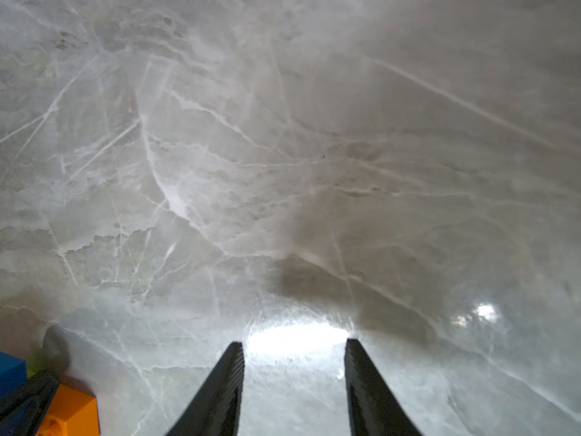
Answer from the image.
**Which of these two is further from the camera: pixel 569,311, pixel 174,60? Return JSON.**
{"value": "pixel 174,60"}

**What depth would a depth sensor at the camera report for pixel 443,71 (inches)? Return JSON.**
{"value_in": 3.4}

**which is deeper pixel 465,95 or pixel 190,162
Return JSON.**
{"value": "pixel 190,162"}

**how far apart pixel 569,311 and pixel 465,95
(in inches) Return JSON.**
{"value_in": 3.1}

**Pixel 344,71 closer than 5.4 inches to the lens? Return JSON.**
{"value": true}

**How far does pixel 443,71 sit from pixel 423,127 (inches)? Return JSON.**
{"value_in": 0.7}

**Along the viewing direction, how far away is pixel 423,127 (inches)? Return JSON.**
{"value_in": 3.5}

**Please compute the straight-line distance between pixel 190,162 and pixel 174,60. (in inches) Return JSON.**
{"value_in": 1.7}

